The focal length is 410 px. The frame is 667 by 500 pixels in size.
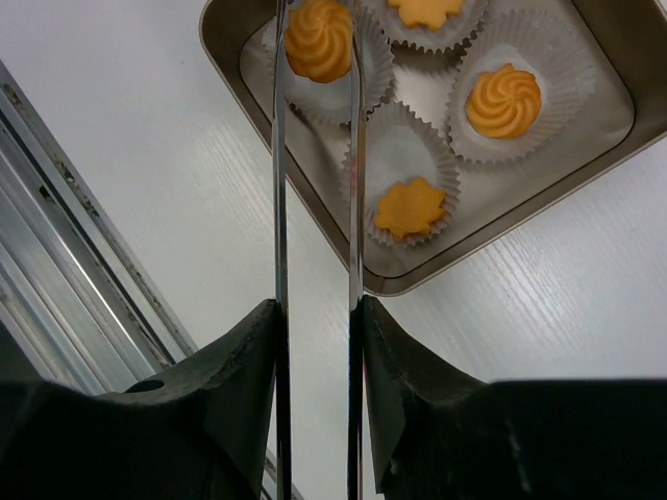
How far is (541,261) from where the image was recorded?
251mm

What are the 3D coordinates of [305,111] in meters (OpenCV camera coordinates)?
(-0.018, -0.084, 0.246)

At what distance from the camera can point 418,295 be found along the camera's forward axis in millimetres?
267

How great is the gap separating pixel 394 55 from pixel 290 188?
103mm

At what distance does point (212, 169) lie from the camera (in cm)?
27.9

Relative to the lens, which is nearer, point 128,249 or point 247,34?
point 247,34

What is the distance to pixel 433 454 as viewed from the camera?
0.148 feet

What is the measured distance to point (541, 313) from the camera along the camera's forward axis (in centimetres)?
25.5

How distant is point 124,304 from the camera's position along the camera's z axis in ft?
1.001

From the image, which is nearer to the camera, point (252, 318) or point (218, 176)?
point (252, 318)

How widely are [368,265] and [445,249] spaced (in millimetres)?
50

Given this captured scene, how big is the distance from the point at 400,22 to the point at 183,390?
0.234 metres

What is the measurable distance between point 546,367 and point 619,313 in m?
0.054

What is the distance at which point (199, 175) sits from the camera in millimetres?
281

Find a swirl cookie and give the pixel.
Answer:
[318,40]

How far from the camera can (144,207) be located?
292mm

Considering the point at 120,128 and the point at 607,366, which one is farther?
the point at 120,128

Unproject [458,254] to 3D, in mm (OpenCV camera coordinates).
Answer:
(65, 1, 220)
